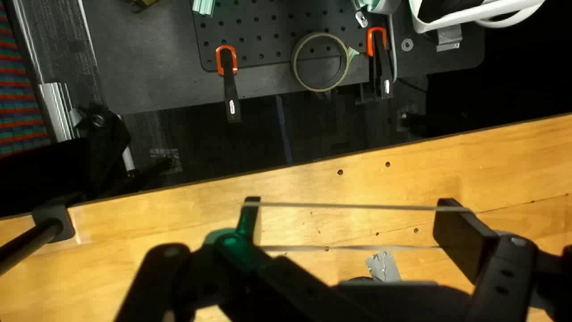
(1) Let me know whether the tape roll is farther from the camera than 300 millimeters. Yes or no? Write unknown for anything that's not in the picture.
Solution: yes
(2) What's the camera's distance to the point at (324, 250)?
Solution: 552 millimeters
